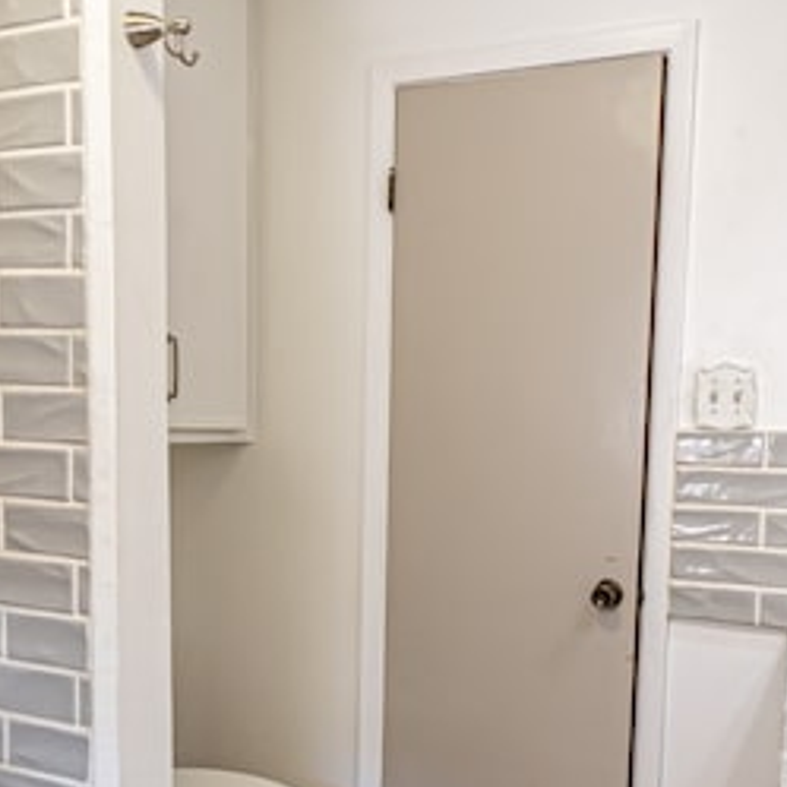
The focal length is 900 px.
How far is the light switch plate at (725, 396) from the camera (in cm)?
180.3
